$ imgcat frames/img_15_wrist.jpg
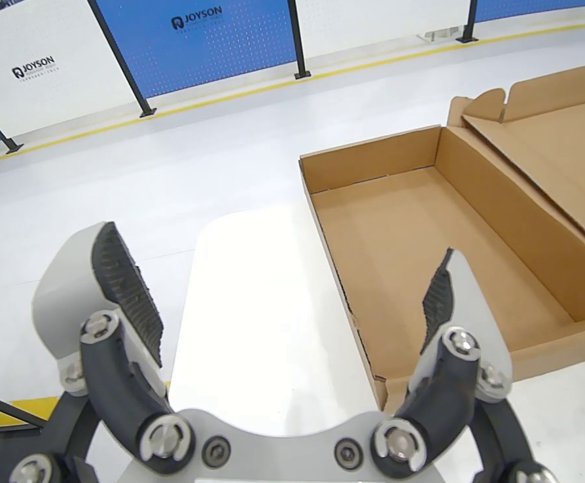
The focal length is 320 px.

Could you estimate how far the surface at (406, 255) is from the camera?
Approx. 0.38m
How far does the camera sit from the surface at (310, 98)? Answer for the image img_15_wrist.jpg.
Approx. 2.36m
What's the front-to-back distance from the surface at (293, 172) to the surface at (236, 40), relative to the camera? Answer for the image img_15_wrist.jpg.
Approx. 0.75m
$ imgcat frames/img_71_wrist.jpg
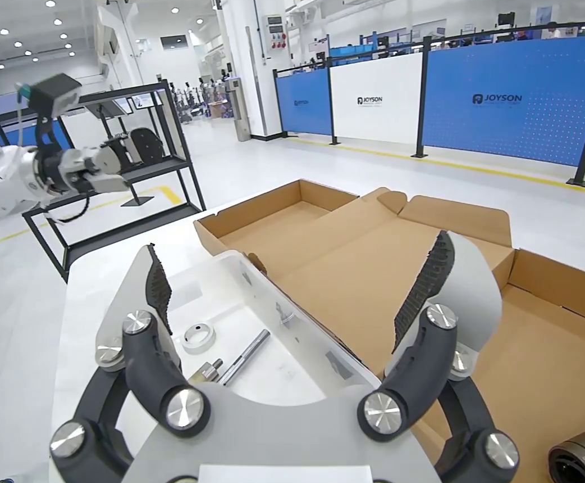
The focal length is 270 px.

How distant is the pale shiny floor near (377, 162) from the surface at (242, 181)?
Approx. 1.58m
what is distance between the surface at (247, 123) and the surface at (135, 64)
Approx. 2.21m
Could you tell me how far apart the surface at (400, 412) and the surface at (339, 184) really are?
Approx. 2.75m
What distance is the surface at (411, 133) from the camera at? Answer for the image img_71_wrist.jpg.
Approx. 3.11m
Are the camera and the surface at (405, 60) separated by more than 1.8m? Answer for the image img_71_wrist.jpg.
Yes
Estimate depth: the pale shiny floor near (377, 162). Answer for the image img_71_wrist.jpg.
Approx. 3.11m
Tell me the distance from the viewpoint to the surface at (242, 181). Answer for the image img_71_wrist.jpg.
Approx. 3.18m
